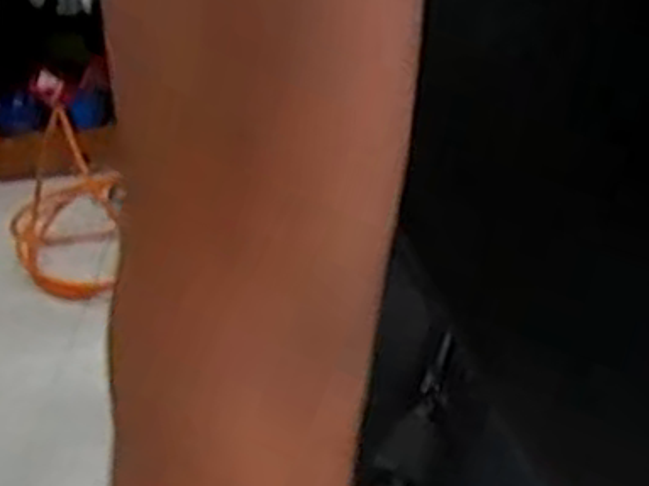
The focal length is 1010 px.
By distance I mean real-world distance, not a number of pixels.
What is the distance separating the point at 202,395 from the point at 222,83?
8.8cm

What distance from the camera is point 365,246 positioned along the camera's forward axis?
280 mm

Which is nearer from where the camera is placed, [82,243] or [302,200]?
[302,200]

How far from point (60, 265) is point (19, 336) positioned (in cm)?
12.7

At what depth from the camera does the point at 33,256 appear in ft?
4.964

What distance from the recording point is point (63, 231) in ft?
5.132

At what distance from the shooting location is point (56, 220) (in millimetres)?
1576

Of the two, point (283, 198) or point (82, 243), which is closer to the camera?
point (283, 198)

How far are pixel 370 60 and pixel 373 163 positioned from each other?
0.088 feet

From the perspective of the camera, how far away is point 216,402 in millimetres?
286

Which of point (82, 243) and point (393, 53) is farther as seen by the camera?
point (82, 243)

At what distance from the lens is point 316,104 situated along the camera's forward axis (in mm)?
259

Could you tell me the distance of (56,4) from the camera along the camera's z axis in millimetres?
1811

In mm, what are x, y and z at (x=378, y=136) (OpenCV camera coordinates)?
(15, -28, 270)

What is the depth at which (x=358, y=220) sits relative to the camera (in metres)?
0.273

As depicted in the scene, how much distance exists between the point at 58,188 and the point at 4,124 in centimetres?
37.2

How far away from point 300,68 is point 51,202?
4.591ft

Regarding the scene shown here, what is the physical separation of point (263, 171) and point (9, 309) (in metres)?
1.330

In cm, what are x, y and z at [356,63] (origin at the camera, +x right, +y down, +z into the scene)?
(0.9, -4.5, 26.1)

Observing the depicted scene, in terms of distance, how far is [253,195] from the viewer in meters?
0.258

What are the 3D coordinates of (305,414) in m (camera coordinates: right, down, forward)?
(-0.005, 0.051, 0.300)
